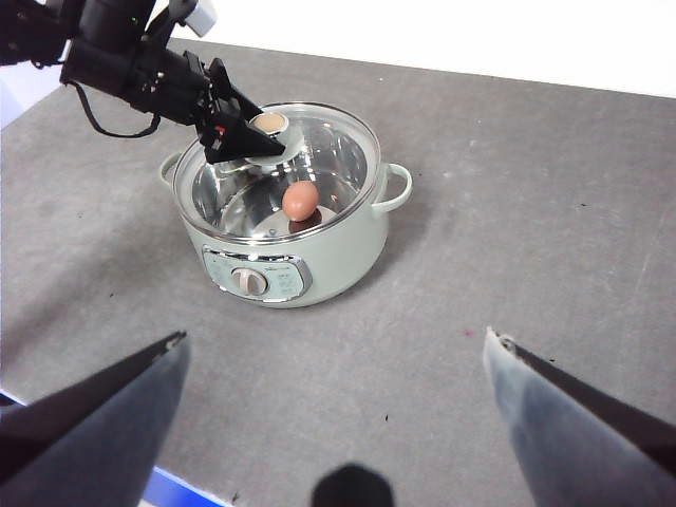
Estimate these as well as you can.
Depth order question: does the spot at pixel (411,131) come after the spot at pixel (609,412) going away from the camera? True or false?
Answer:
True
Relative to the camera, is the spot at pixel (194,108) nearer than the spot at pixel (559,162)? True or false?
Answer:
True
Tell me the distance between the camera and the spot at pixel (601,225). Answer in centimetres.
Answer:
60.8 cm
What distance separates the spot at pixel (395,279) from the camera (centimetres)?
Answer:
59.2 cm
